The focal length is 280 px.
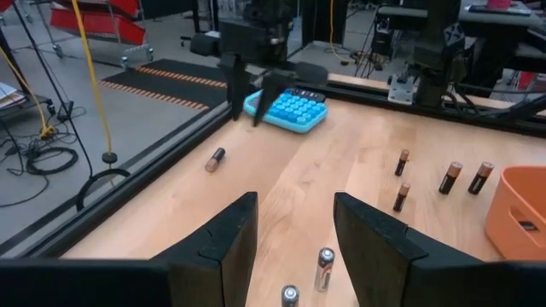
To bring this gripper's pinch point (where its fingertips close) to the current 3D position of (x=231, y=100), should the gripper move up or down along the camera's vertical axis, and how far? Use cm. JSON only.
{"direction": "up", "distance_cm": 9.7}

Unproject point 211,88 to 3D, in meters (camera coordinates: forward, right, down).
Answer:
(2.878, -0.668, -0.710)

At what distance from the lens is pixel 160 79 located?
3053 mm

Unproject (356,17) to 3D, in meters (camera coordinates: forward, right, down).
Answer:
(5.287, 1.558, -2.677)

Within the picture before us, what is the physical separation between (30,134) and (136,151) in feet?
3.02

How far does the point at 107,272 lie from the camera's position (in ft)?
0.11

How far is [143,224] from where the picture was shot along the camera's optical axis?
0.33 metres

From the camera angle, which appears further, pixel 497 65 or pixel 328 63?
pixel 328 63

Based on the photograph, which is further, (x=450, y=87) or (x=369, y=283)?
(x=450, y=87)

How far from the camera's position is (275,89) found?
0.35 metres

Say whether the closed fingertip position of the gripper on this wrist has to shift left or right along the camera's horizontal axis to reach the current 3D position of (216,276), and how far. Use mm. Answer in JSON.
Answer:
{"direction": "left", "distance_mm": 21}

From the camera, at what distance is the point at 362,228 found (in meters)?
0.08

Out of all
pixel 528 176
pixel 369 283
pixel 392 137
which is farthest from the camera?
pixel 392 137

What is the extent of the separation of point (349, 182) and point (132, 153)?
186.1cm

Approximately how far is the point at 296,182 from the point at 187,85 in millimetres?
2817

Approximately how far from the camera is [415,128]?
547 millimetres

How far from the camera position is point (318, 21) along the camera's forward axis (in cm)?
411.2

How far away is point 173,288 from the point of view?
35 mm

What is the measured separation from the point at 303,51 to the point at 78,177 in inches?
131.25

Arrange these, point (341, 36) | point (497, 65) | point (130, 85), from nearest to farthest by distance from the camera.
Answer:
point (497, 65), point (130, 85), point (341, 36)

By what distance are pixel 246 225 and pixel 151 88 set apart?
3.15 metres

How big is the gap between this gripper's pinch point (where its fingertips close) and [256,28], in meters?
0.26

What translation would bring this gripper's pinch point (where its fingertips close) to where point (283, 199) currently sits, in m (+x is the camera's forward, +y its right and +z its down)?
(0.264, 0.001, 0.040)

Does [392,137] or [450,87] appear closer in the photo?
[392,137]

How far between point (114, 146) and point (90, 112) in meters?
0.70

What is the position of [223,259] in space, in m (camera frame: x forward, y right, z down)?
(0.058, -0.011, 0.022)

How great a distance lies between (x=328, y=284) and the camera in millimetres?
276
